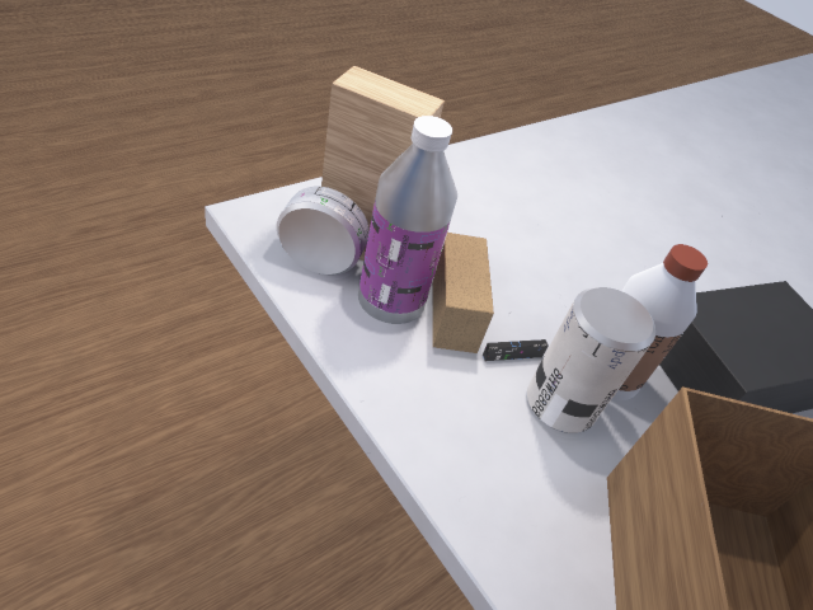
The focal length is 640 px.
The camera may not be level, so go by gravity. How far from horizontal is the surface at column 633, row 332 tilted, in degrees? Approx. 0 degrees.
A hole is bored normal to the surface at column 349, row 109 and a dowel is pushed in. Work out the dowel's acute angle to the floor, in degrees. Approx. 0 degrees.
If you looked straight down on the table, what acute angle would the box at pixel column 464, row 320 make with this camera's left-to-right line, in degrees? Approx. 89 degrees.
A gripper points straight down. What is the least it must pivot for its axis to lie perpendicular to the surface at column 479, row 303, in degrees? Approx. 1 degree.
